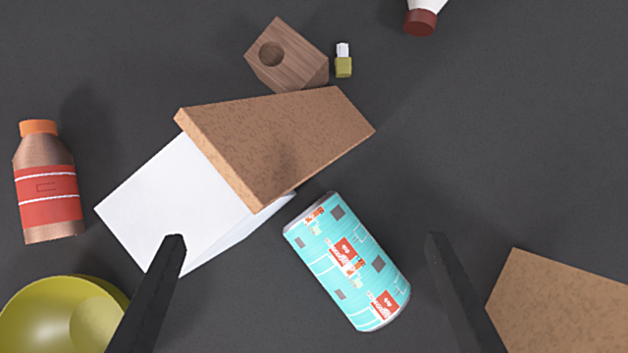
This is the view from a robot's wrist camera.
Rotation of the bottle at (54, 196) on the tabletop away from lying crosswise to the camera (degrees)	79 degrees
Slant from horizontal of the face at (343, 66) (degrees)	2 degrees
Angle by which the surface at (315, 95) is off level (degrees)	62 degrees
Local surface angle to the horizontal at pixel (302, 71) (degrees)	0 degrees
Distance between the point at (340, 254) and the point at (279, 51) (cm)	19.3 centimeters
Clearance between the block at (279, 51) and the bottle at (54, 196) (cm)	21.5 centimeters
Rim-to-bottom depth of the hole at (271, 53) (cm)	1.0 centimeters
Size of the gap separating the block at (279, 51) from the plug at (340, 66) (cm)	0.8 centimeters
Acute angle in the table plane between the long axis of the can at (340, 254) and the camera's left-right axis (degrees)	52 degrees
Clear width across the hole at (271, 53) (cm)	2.3 centimeters
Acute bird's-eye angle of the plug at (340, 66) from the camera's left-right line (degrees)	88 degrees
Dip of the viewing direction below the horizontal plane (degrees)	87 degrees
